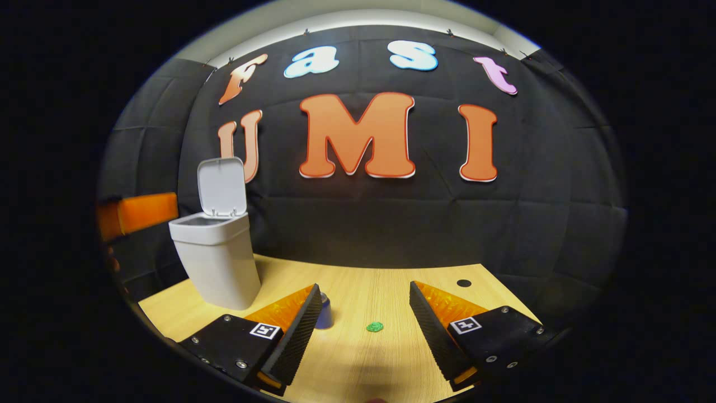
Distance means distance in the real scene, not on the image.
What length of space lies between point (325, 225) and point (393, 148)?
0.360m

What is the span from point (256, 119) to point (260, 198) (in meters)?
0.351

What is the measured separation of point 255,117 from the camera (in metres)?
0.519

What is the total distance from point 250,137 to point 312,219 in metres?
0.429

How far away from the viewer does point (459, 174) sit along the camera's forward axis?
490 mm

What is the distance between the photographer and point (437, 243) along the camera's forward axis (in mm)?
585

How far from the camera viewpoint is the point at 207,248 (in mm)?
311

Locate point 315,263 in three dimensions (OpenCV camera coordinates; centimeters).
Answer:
(-14.0, 19.1, 68.1)

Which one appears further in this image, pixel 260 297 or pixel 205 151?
pixel 205 151

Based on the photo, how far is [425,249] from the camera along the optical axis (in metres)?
0.598

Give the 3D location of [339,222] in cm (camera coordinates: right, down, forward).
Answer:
(-4.1, 1.1, 61.4)

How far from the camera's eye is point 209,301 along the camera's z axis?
0.347m

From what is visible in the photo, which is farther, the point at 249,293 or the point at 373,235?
the point at 373,235

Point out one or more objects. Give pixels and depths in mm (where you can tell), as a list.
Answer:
- table (358, 280): 556 mm
- can (324, 315)
- bin (215, 263): 324 mm
- small green crumpled paper (374, 326): 335 mm

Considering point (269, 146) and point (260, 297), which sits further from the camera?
point (269, 146)

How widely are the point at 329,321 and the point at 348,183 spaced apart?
17.19 inches

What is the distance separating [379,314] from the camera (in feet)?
1.248

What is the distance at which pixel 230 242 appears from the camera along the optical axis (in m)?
0.346
